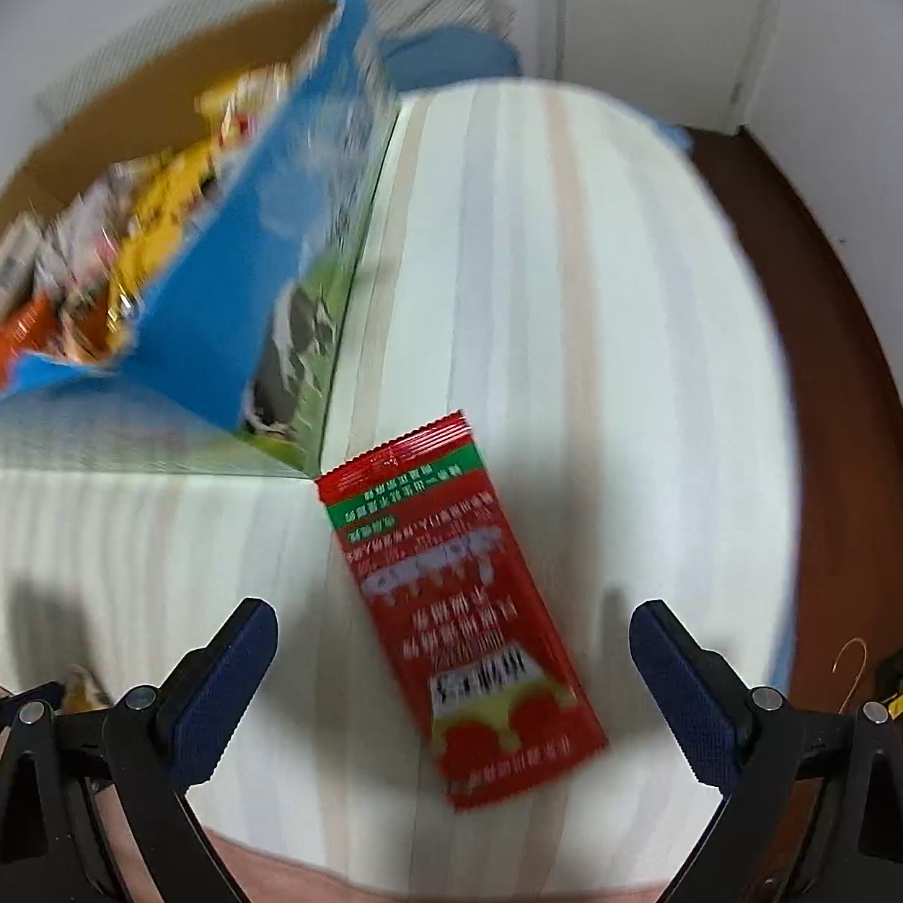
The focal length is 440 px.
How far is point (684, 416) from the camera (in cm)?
15.9
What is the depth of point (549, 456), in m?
0.164
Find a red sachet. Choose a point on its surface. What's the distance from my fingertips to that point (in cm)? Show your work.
Where the fingertips would meet: at (457, 604), depth ≈ 12.9 cm
Red sachet: at (463, 622), depth ≈ 14.7 cm
Forward = object depth - fingertip depth = 14.7 - 12.9 = 1.8 cm
Right of the fingertips ≈ 0.2 cm
Down from the fingertips ≈ 1.1 cm
Straight-line distance = sqrt(forward^2 + right^2 + down^2) = sqrt(1.8^2 + 0.2^2 + 1.1^2) = 2.1 cm
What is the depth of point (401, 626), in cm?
14.9
